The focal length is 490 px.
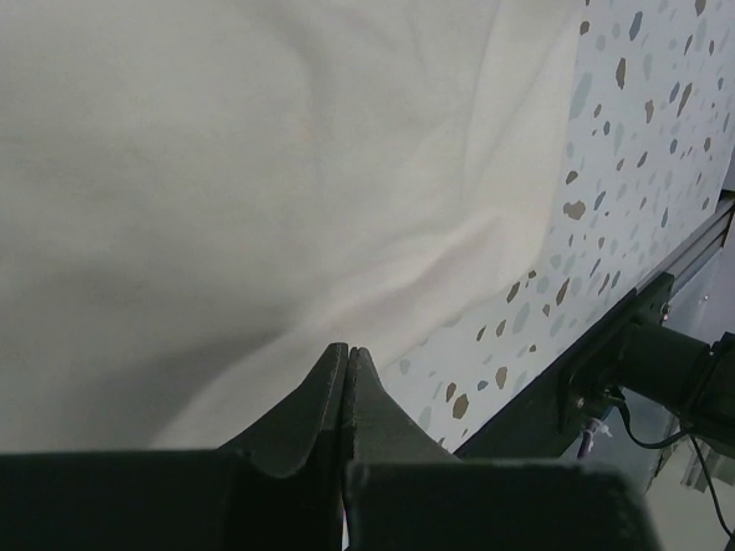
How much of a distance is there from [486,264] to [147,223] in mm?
159

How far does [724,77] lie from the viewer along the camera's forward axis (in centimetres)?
40.8

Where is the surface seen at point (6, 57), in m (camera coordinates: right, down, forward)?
(-0.071, -0.043, 0.095)

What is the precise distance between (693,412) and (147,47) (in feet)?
1.38

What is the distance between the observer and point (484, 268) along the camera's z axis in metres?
0.23

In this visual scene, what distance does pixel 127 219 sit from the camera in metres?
0.12

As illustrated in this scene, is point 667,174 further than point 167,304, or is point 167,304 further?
point 667,174

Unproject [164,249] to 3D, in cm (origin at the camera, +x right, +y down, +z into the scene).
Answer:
(-5.5, -0.7, 13.2)

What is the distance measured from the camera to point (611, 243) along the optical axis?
14.16 inches

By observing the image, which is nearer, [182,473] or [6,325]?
[182,473]

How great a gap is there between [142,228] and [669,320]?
0.58 m

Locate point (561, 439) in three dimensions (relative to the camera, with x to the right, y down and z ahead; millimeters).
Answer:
(171, 145, 422)

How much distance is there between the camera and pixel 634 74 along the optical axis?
292 millimetres

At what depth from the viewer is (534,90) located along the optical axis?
0.21m

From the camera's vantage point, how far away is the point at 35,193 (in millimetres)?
109

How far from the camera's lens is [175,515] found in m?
0.03

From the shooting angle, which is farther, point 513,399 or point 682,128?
point 682,128

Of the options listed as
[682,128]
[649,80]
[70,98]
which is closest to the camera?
[70,98]

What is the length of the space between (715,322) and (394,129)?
2.219 feet

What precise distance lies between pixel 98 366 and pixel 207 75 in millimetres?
80

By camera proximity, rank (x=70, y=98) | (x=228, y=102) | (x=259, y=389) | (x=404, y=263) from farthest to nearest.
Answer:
(x=404, y=263)
(x=259, y=389)
(x=228, y=102)
(x=70, y=98)

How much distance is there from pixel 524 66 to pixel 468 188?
57mm

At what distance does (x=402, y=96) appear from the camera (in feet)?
0.53
